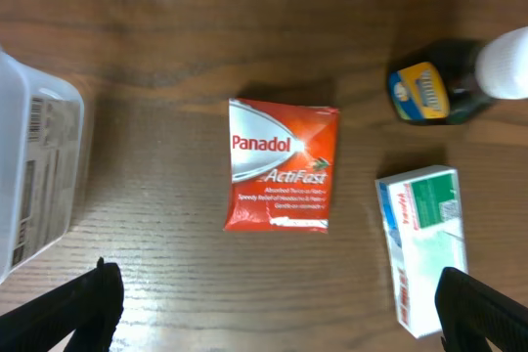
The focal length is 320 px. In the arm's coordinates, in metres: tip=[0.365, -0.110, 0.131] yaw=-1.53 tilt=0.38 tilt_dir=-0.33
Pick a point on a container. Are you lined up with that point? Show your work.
Container: pixel (25, 106)
Spot straight below the gripper: (254, 215)
Error right in the picture ~ -0.108 m
Error up in the picture ~ 0.061 m
Picture right, in the arm's axes = (cos(yaw), sin(yaw)) = (cos(-1.53), sin(-1.53)) = (0.041, -0.999)
Picture up, in the arm's axes = (-sin(yaw), cos(yaw)) = (0.999, 0.041)
Move = error right * picture right + error up * picture up = -0.108 * (0.041, -0.999) + 0.061 * (0.999, 0.041) = (0.057, 0.110) m
Goal = tip + move = (0.365, -0.110) + (0.057, 0.110) = (0.422, 0.000) m
Distance to move = sqrt(0.057**2 + 0.110**2) = 0.124 m
Lined up (within 0.02 m)? 0.124 >= 0.02, so no
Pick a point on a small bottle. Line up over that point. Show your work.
Small bottle: pixel (450, 79)
Spot straight below the gripper: (254, 215)
Error right in the picture ~ 0.101 m
Error up in the picture ~ 0.081 m
Picture right, in the arm's axes = (cos(yaw), sin(yaw)) = (cos(-1.53), sin(-1.53)) = (0.041, -0.999)
Picture up, in the arm's axes = (-sin(yaw), cos(yaw)) = (0.999, 0.041)
Move = error right * picture right + error up * picture up = 0.101 * (0.041, -0.999) + 0.081 * (0.999, 0.041) = (0.085, -0.098) m
Goal = tip + move = (0.365, -0.110) + (0.085, -0.098) = (0.450, -0.208) m
Distance to move = sqrt(0.085**2 + (-0.098)**2) = 0.130 m
Lined up to begin with (within 0.02 m)? 0.130 >= 0.02, so no
